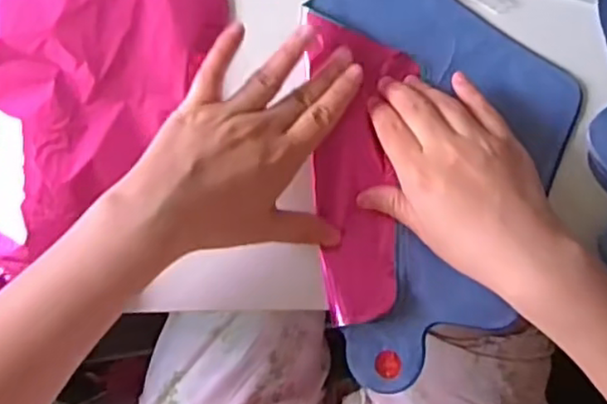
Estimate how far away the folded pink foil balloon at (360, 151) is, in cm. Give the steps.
Opposite edges: (362, 33), (372, 321)
Actual size ≈ 18.0 cm
Size in pixels = √((372 - 362)² + (321 - 33)²) = 288 px
Focal length ≈ 660 px
Depth = focal length × actual size / size in pixels = 660 × 18.0 / 288 = 41.2 cm
